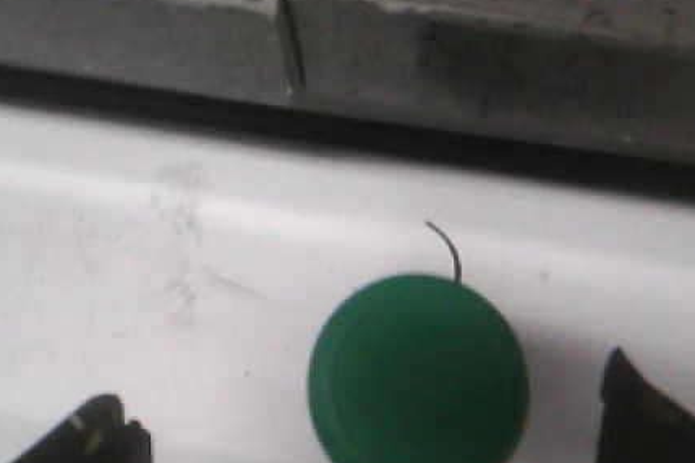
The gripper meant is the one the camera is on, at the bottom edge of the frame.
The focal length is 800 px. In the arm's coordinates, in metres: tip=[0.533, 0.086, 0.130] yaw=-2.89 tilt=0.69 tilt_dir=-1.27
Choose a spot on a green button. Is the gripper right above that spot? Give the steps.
Green button: at (417, 378)
Going straight down, the gripper lands at: (377, 454)
Offset right in the picture ≈ 0.007 m
Offset up in the picture ≈ 0.012 m
Picture right, in the arm's axes = (cos(yaw), sin(yaw)) = (cos(-2.89), sin(-2.89)) = (-0.969, -0.249)
Picture up, in the arm's axes = (-sin(yaw), cos(yaw)) = (0.249, -0.969)
Move = offset right × picture right + offset up × picture up = 0.007 × (-0.969, -0.249) + 0.012 × (0.249, -0.969) = (-0.004, -0.013) m
Goal = tip + move = (0.533, 0.086) + (-0.004, -0.013) = (0.529, 0.073) m
Length of the move = √((-0.004)² + (-0.013)²) = 0.014 m
Lined up (within 0.02 m)? 0.014 < 0.02, so yes
